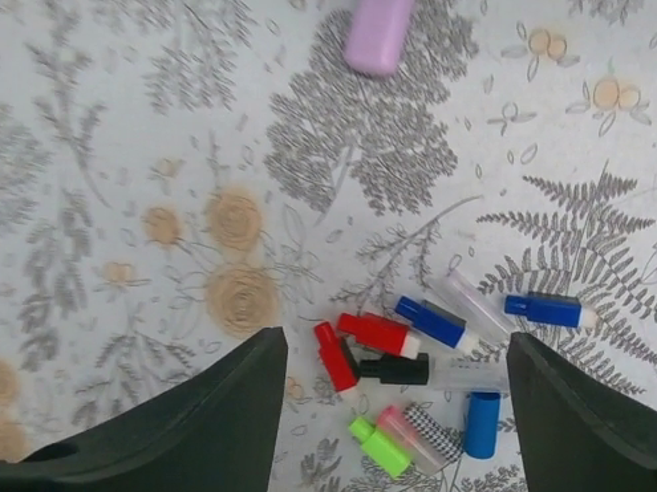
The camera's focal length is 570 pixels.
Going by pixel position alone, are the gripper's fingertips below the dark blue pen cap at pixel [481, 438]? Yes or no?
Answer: No
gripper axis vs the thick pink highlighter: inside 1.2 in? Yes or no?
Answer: Yes
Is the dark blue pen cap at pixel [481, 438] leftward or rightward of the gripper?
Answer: right
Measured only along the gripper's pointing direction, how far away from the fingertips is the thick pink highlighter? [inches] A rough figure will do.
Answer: 6
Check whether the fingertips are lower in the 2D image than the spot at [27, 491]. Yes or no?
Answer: No
